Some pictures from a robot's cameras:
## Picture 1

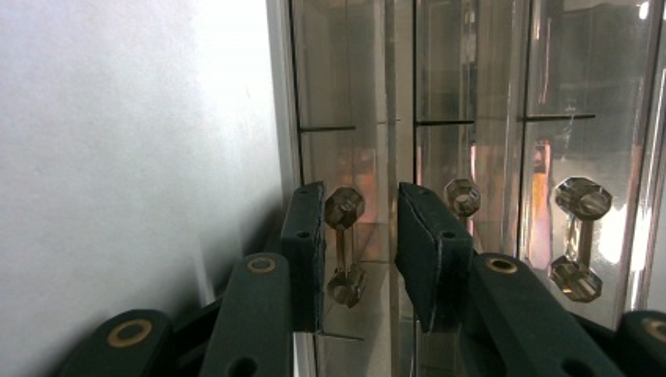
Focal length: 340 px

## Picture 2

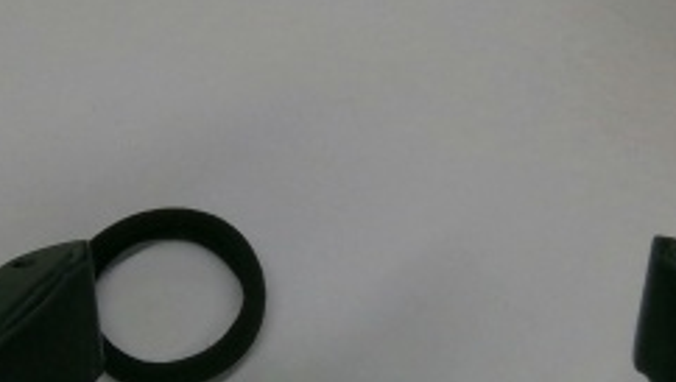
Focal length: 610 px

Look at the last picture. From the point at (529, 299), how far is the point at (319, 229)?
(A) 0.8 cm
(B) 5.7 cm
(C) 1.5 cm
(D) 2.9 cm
(B)
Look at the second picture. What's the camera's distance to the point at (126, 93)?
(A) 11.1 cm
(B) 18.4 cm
(B)
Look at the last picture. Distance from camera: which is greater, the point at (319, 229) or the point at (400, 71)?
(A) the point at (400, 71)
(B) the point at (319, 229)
(A)
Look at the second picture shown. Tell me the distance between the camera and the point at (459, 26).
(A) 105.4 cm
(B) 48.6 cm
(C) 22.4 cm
(C)
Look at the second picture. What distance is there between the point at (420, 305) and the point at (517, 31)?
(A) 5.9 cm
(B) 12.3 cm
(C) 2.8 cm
(B)
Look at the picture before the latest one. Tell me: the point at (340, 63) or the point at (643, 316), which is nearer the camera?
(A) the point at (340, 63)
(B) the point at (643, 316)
(B)
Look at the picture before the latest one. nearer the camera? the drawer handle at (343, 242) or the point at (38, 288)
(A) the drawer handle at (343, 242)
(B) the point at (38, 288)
(B)
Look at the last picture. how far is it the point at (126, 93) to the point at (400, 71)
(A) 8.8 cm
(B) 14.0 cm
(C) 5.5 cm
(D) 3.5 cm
(A)
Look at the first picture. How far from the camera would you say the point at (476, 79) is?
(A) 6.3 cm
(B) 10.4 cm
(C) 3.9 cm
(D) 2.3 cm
(B)
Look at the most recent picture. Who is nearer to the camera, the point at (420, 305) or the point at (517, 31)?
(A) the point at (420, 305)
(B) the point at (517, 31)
(A)
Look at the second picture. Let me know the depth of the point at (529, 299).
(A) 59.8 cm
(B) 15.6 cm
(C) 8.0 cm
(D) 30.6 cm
(B)
